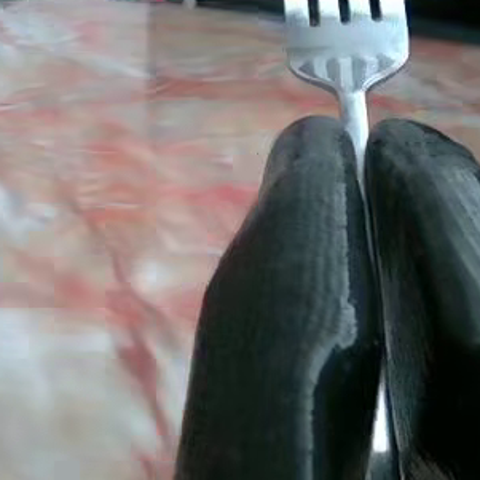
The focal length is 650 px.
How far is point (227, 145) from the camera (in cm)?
45.6
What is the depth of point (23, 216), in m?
0.332
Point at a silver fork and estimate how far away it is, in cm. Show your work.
Location: (345, 59)
Endpoints: (288, 29), (405, 16)
Span in the image = √((405 − 288)² + (29 − 16)²) = 118 px
Physical span ≈ 2.2 cm
Distance from the camera = focal length × physical span / span in the image = 650 × 2.2 / 118 = 12.1 cm
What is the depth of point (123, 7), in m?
0.877
